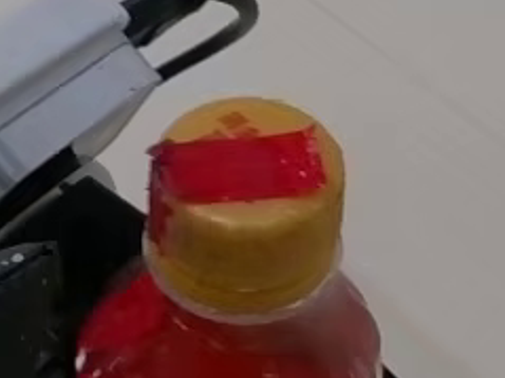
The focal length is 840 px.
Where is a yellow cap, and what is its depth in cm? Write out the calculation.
Location: (235, 256)
Opposite edges: (152, 197), (341, 214)
Span in the image = √((341 - 152)² + (214 - 197)²) = 190 px
Actual span ≈ 2.9 cm
Depth = focal length · actual span / span in the image = 840 · 2.9 / 190 = 12.8 cm
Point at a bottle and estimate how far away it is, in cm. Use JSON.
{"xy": [227, 366], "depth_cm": 14.3}
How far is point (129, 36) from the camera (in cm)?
17.0
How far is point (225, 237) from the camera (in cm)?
12.1
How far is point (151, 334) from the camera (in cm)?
14.7
